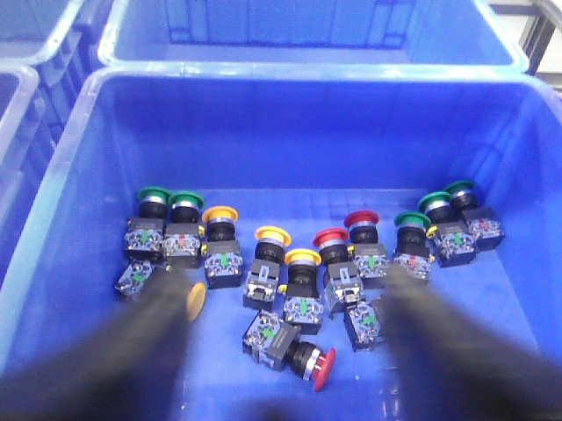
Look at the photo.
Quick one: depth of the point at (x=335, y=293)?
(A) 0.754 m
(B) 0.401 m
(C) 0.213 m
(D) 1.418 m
B
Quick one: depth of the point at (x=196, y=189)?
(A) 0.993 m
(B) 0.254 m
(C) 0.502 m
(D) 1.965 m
C
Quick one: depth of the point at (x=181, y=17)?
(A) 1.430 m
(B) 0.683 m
B
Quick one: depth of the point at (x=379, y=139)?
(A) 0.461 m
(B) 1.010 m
A
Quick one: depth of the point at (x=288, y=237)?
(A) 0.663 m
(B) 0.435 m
B
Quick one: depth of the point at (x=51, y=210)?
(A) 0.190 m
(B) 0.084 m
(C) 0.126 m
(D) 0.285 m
D
